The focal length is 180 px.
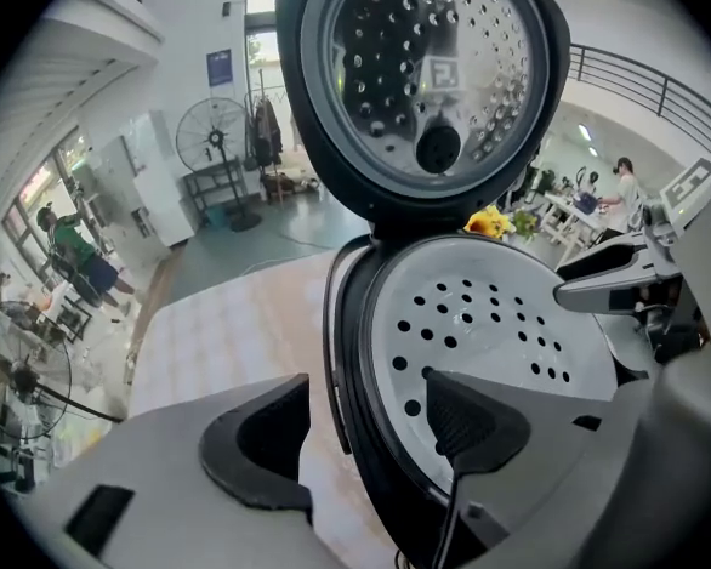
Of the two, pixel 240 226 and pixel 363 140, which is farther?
pixel 240 226

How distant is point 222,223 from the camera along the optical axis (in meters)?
2.013

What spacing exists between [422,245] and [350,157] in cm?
8.6

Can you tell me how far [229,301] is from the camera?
37.5 cm

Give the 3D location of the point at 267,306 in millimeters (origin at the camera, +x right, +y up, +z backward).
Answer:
(-183, -45, -365)

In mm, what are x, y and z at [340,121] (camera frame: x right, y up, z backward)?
(-11, 104, -96)

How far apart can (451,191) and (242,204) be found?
2779mm

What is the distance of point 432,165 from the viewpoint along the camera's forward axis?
0.142 m

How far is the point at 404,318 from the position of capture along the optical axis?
13.2 centimetres

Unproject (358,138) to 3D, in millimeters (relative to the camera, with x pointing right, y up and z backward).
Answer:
(1, 100, -108)

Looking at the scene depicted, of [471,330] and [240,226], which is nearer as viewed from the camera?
[471,330]

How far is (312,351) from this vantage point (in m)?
0.305

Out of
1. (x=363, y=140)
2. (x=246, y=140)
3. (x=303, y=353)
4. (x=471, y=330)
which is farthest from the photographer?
(x=246, y=140)

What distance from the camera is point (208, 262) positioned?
1.668 meters

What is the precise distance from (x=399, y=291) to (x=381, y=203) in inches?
3.13

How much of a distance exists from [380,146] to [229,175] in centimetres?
237.5

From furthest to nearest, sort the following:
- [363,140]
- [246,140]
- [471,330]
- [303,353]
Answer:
[246,140] → [303,353] → [471,330] → [363,140]

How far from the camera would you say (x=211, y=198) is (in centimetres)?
208.7

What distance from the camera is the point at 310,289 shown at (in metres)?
0.387

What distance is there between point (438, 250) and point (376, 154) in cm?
9.0

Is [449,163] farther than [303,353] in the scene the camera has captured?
No

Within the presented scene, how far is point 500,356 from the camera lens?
12.1 cm

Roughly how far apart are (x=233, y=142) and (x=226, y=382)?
2886 mm
